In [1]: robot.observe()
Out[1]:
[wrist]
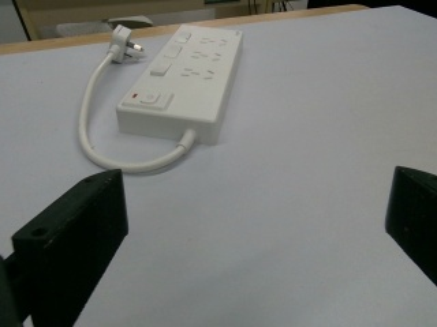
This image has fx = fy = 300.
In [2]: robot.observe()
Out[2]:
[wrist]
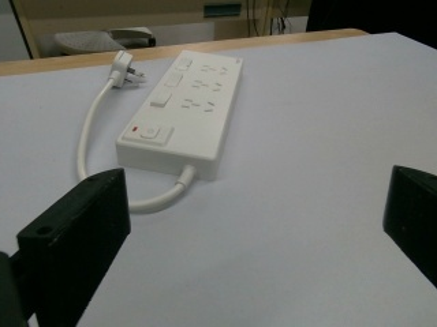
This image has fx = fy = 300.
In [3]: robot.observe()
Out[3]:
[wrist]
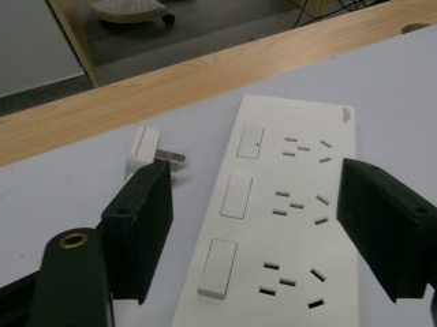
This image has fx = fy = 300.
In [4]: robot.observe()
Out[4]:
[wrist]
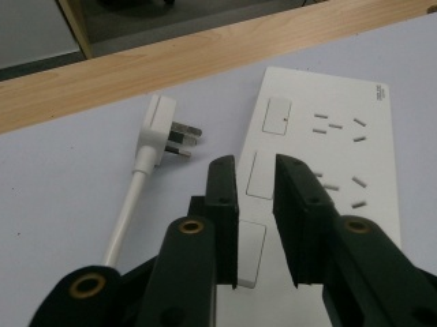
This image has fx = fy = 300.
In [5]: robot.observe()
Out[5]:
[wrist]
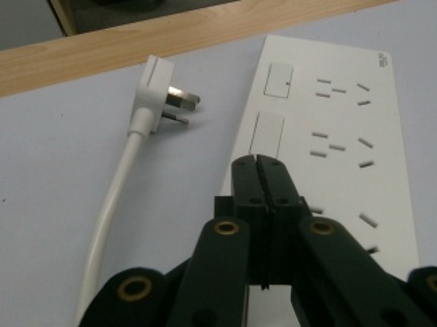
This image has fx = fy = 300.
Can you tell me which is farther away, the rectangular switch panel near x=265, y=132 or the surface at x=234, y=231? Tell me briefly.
Probably the rectangular switch panel near x=265, y=132.

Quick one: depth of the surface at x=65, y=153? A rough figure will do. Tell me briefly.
Approximately 7 inches.

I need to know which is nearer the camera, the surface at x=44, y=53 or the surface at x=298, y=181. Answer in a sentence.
It's the surface at x=298, y=181.

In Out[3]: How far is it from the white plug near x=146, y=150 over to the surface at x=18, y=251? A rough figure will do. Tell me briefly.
About 4 inches.

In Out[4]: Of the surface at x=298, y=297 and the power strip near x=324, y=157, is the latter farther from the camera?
Yep.

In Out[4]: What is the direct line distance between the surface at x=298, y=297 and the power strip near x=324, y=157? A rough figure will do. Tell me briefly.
approx 3 inches

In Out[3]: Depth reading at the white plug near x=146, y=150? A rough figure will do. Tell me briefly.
About 8 inches.

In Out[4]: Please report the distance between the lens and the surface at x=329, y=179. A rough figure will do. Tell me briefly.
Estimated at 6 inches.

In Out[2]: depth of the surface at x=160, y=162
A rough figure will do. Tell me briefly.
10 inches from the camera.

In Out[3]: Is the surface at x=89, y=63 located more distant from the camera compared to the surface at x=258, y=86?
Yep.

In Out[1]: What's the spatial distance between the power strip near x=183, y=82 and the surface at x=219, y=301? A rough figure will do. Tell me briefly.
Close to 8 inches.

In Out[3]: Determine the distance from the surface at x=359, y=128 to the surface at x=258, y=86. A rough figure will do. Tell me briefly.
Estimated: 4 inches.

